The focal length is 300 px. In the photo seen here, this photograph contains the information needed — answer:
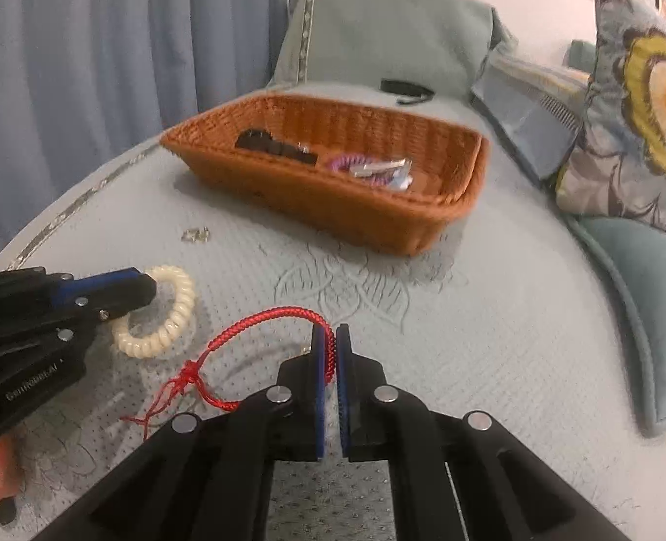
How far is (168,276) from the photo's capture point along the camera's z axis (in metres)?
0.148

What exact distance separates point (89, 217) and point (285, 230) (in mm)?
239

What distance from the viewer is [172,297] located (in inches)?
7.11

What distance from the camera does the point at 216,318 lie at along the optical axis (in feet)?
0.557

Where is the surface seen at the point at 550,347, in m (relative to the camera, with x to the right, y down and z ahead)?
(0.151, 0.054, 0.165)

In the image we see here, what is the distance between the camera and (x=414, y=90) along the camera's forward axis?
2.709 ft

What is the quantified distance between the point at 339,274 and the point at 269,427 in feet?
0.458

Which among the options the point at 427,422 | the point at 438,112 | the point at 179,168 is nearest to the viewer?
the point at 427,422

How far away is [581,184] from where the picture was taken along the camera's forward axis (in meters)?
0.254

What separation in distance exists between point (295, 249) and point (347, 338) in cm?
12.1

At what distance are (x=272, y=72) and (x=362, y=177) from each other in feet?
3.578

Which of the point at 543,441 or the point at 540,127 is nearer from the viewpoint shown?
the point at 543,441

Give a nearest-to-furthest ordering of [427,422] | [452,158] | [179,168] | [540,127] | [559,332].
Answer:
[427,422] < [559,332] < [452,158] < [179,168] < [540,127]

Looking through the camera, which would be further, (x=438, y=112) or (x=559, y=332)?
(x=438, y=112)

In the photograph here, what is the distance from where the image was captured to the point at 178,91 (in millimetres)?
627

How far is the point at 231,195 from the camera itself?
0.271m

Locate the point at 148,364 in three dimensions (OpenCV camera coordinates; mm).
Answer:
(-105, 55, 143)

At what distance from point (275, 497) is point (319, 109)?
0.372 metres

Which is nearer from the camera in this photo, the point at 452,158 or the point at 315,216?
the point at 315,216

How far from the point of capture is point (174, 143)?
0.228 meters

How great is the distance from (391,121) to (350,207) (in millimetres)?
174

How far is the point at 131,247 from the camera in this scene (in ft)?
0.713

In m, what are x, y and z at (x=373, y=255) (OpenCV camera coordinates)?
(0.029, -0.011, 0.216)
